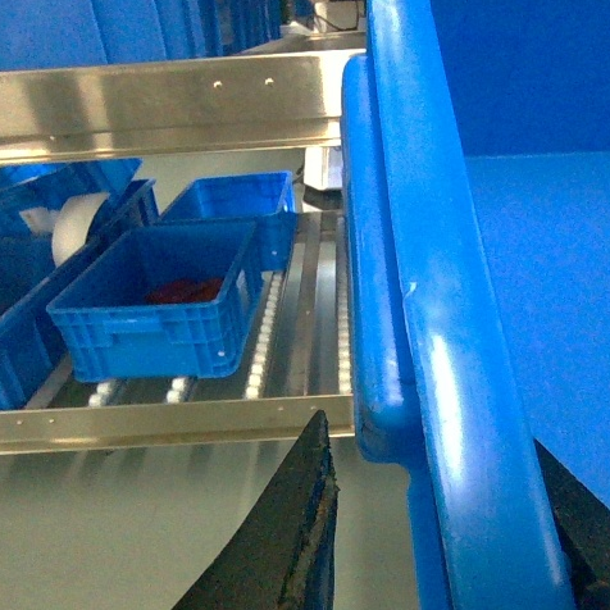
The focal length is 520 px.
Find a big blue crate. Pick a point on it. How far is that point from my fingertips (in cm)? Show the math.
Where the fingertips would meet: pixel (394, 430), depth ≈ 10.0 cm
Big blue crate: pixel (117, 335), depth ≈ 94.1 cm
Ahead = object depth - fingertip depth = 94.1 - 10.0 = 84.1 cm
Right of the fingertips ≈ -43.2 cm
Down from the fingertips ≈ 1.7 cm
Total distance = sqrt(ahead^2 + right^2 + down^2) = sqrt(84.1^2 + (-43.2)^2 + 1.7^2) = 94.6 cm
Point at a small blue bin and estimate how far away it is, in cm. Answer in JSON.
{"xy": [14, 200], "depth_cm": 124.6}
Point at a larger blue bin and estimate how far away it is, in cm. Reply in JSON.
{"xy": [573, 283], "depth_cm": 27.8}
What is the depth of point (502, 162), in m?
0.31
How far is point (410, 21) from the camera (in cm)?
13.1
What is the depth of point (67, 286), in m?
1.08
